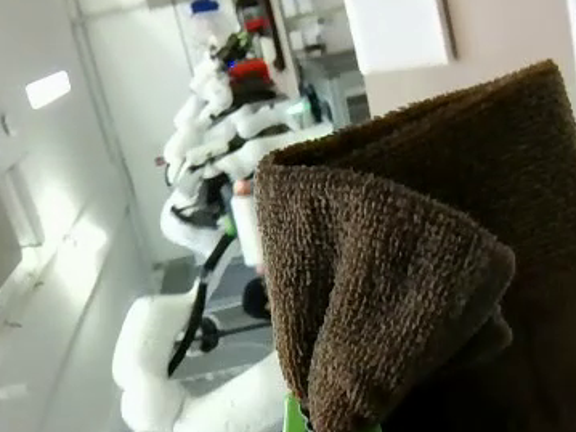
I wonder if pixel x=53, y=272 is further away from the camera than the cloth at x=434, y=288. yes
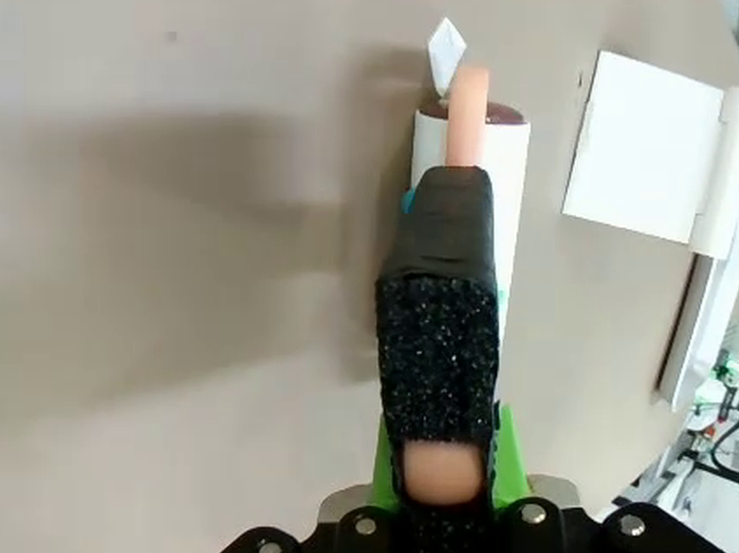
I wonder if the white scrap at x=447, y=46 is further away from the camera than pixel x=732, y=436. no
